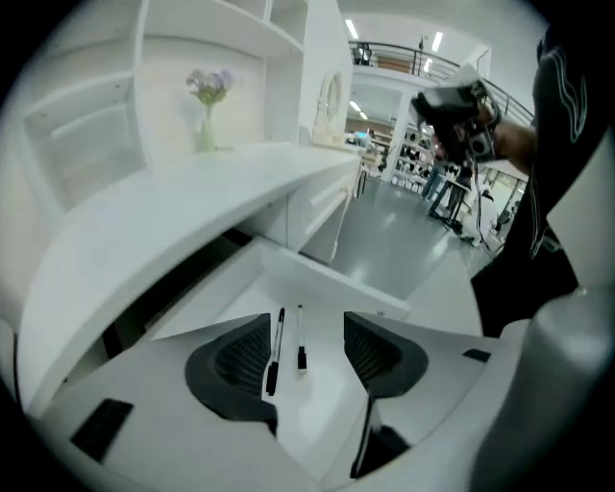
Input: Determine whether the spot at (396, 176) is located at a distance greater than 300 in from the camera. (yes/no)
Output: no
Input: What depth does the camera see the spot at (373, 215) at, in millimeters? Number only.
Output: 2064
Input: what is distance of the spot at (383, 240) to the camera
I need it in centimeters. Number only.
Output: 163.9
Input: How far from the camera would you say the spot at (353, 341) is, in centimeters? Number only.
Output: 7.7
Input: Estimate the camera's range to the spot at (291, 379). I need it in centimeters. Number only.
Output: 17.9
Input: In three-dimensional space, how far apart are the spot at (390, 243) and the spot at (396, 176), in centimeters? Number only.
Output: 333.7
